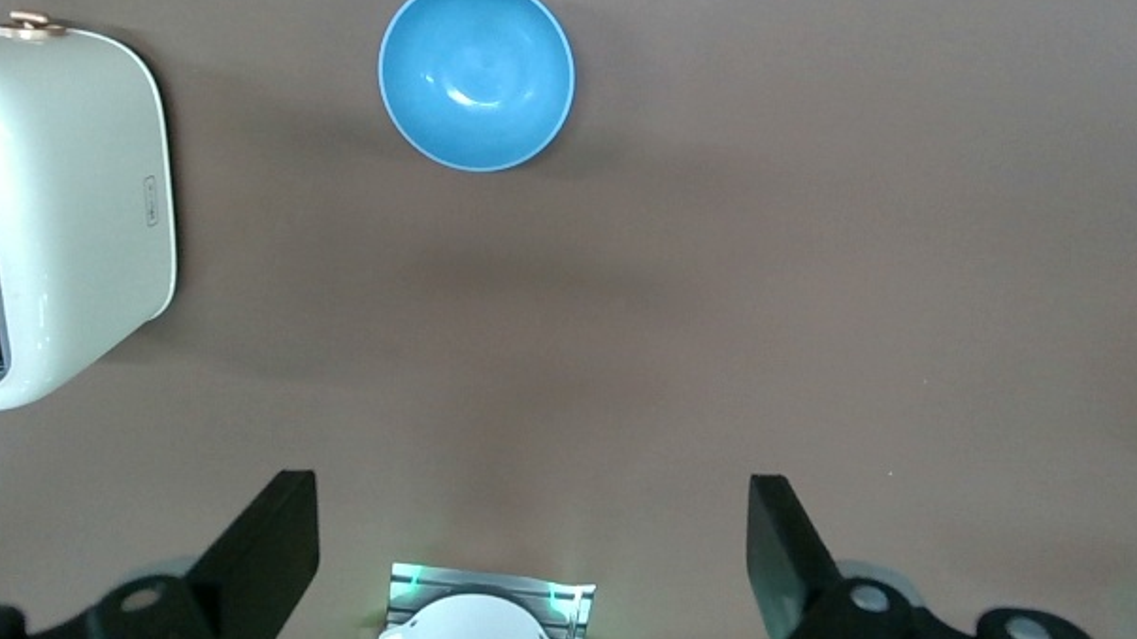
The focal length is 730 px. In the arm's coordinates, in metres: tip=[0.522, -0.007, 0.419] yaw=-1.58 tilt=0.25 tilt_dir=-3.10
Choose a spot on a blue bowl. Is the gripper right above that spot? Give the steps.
Blue bowl: pixel (474, 72)
Going straight down, the gripper lands at: (560, 129)
Gap right in the image ≈ -0.064 m
Gap up in the image ≈ 0.034 m
Image right, in the arm's axes = (cos(yaw), sin(yaw)) = (cos(-1.58), sin(-1.58)) = (-0.009, -1.000)
Image up, in the arm's axes = (-sin(yaw), cos(yaw)) = (1.000, -0.009)
Move = gap right * image right + gap up * image up = -0.064 * (-0.009, -1.000) + 0.034 * (1.000, -0.009) = (0.035, 0.064) m
New position = tip + move = (0.522, -0.007) + (0.035, 0.064) = (0.557, 0.057) m
Distance to move = sqrt(0.035^2 + 0.064^2) = 0.073 m
Lined up (within 0.02 m)? 0.073 >= 0.02, so no
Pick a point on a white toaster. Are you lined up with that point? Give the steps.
White toaster: pixel (72, 163)
Going straight down, the gripper lands at: (560, 129)
Gap right in the image ≈ -0.302 m
Gap up in the image ≈ 0.000 m
Image right, in the arm's axes = (cos(yaw), sin(yaw)) = (cos(-1.58), sin(-1.58)) = (-0.009, -1.000)
Image up, in the arm's axes = (-sin(yaw), cos(yaw)) = (1.000, -0.009)
Move = gap right * image right + gap up * image up = -0.302 * (-0.009, -1.000) + 0.000 * (1.000, -0.009) = (0.003, 0.302) m
New position = tip + move = (0.522, -0.007) + (0.003, 0.302) = (0.525, 0.295) m
Distance to move = sqrt(0.003^2 + 0.302^2) = 0.302 m
Lined up (within 0.02 m)? 0.302 >= 0.02, so no
